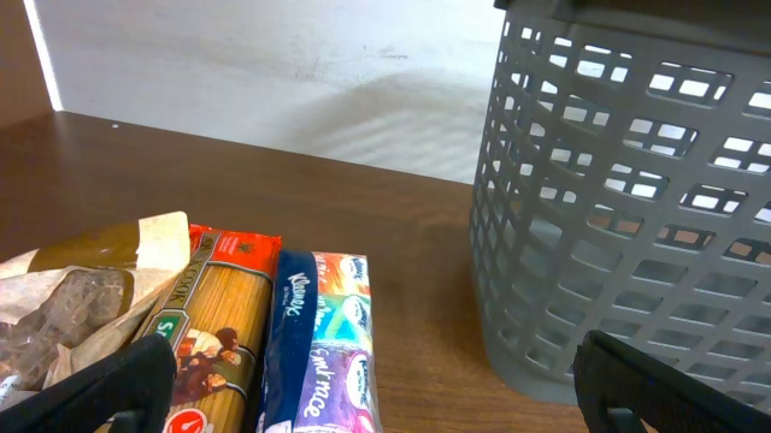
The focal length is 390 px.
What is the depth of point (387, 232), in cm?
47.3
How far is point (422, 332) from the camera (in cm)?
34.1
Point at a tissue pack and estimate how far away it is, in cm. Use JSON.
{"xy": [319, 349], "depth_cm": 23.0}
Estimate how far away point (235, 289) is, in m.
0.29
